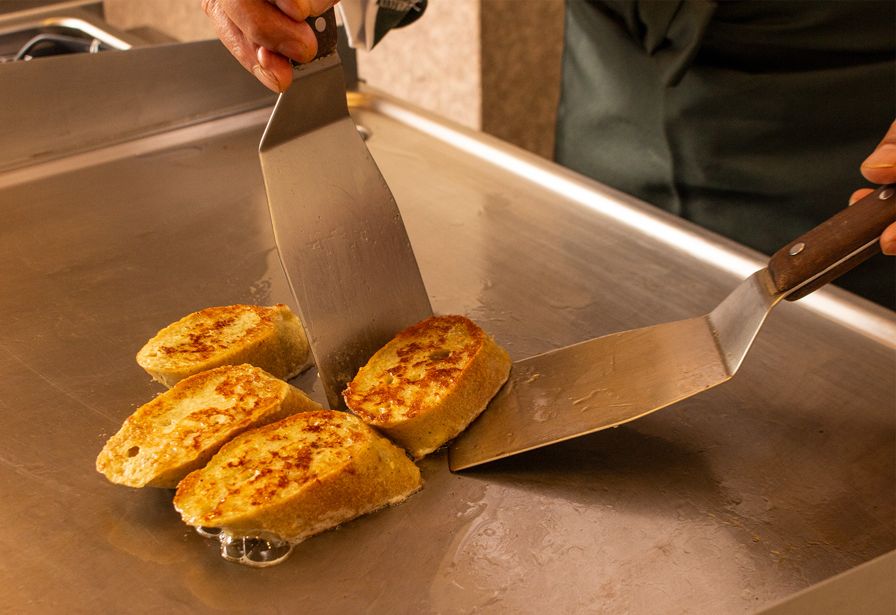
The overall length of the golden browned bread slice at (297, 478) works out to twelve centimetres.
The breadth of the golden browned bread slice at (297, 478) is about six centimetres.
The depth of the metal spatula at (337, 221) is fifty-eight centimetres.
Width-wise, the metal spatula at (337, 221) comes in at seven centimetres.
